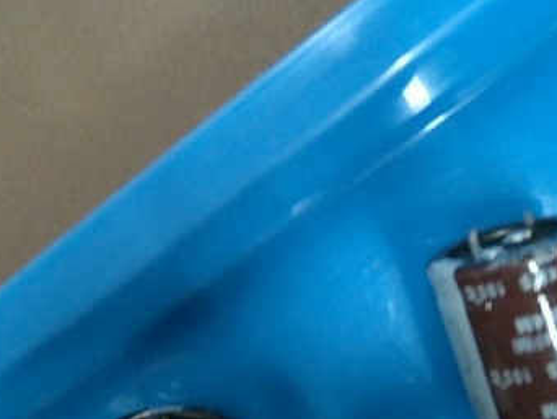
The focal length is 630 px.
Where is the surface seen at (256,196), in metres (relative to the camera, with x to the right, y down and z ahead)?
(-0.004, -0.002, 0.115)

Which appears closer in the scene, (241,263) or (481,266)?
(481,266)

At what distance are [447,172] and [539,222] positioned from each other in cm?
2.0

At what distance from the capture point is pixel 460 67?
121mm

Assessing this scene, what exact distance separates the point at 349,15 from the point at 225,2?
41 millimetres

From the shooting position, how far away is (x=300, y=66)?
4.09 inches

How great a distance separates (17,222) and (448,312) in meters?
0.097

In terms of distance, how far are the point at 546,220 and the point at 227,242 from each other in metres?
0.062

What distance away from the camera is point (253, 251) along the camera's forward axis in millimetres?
135

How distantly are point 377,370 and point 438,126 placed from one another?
53 millimetres

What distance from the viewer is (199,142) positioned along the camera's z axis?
0.107m

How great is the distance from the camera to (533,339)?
0.108 m

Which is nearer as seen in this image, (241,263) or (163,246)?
(163,246)

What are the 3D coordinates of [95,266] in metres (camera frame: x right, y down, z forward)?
(-0.033, 0.010, 0.110)

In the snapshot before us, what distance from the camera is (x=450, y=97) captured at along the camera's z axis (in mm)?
129

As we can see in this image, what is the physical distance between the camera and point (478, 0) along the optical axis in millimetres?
100

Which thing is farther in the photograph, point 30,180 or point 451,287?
point 30,180

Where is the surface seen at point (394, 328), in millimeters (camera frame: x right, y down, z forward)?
(25, 26, 135)

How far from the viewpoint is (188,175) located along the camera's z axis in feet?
0.352

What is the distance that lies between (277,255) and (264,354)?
0.022 metres

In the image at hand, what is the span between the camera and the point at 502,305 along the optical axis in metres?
0.110
